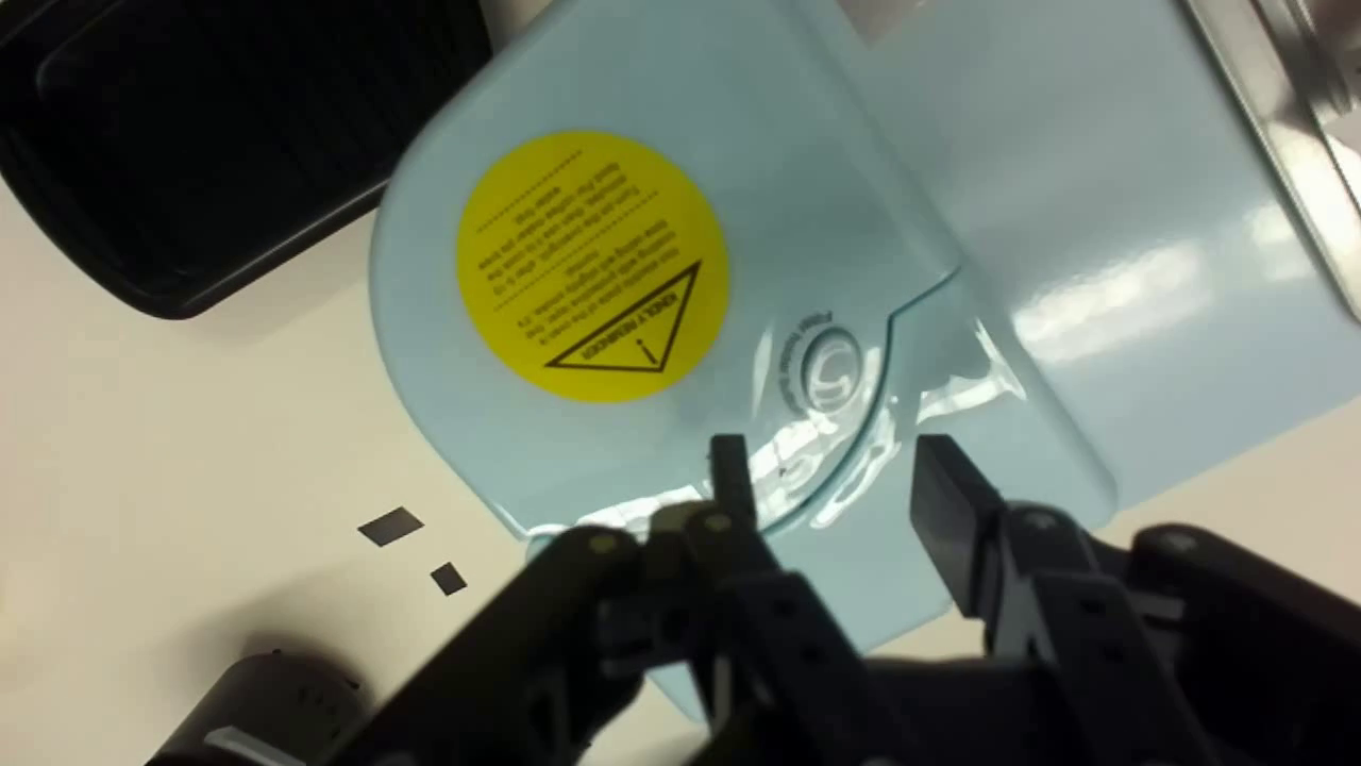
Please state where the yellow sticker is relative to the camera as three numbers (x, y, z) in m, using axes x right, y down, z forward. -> -0.021, -0.030, 0.180
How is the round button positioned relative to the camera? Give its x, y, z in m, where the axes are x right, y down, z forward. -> 0.035, -0.008, 0.181
